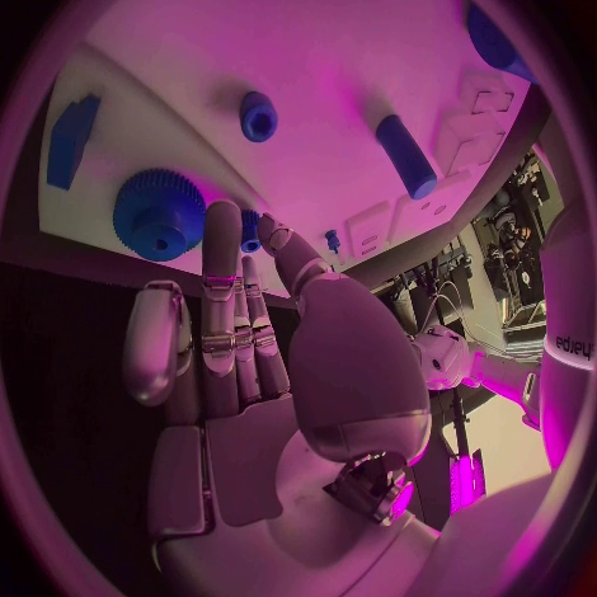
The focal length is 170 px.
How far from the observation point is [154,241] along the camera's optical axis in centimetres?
7.6

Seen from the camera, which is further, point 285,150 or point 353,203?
point 353,203

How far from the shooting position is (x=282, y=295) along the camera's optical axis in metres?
0.334

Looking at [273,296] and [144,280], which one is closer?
[144,280]

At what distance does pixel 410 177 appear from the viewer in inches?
2.50

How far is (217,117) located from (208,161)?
30mm

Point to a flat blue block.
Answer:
(73, 137)

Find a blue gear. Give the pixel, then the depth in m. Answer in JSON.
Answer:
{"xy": [160, 212], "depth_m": 0.069}

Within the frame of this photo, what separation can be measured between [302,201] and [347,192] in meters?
0.040

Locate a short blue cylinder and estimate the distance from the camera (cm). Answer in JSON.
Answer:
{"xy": [405, 156], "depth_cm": 6.3}

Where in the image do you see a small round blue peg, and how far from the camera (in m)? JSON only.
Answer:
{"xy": [257, 116], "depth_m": 0.044}

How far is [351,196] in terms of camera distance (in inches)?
5.41

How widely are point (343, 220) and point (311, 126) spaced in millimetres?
114

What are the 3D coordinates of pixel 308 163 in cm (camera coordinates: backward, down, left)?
(-8.5, -6.1, -0.6)

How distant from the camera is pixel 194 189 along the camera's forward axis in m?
0.081

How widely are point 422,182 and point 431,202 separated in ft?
0.531

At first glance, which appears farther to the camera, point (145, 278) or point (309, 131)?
point (145, 278)

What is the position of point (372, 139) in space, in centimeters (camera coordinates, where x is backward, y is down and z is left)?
(-7.7, -7.3, -4.3)

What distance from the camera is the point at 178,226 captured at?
0.078 meters

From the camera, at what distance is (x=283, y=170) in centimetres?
8.5

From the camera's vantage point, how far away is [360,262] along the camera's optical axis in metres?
0.326
